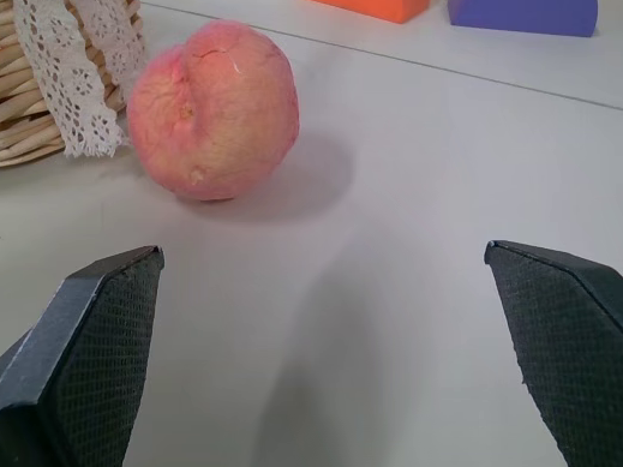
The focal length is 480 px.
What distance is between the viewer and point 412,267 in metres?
0.170

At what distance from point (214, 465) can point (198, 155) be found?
99 millimetres

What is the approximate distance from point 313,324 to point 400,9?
287 millimetres

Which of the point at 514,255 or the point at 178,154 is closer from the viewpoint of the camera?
the point at 514,255

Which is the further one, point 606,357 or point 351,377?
point 351,377

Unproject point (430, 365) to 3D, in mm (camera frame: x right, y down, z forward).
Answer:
(35, 39, 140)

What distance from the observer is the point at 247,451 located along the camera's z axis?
0.383ft

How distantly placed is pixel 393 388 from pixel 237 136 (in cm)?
9.4

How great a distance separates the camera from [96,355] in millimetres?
66

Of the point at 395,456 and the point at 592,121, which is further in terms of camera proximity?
the point at 592,121

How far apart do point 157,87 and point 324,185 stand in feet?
0.256

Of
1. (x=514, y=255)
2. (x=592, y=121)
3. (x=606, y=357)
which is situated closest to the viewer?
(x=606, y=357)

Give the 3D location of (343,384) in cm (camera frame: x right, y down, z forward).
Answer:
(0.9, 4.3, 13.4)

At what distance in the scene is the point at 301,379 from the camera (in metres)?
0.134

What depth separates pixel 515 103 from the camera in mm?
274

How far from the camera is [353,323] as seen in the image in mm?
150

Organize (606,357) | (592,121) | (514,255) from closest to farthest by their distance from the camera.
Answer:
(606,357) < (514,255) < (592,121)

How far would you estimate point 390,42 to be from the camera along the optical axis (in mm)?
331

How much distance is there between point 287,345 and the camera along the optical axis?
0.142 metres

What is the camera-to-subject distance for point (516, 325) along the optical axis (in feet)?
0.306

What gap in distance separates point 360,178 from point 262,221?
0.051m

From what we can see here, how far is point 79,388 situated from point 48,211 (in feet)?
0.494

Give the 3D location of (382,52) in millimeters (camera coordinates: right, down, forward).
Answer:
(47, -120, 319)
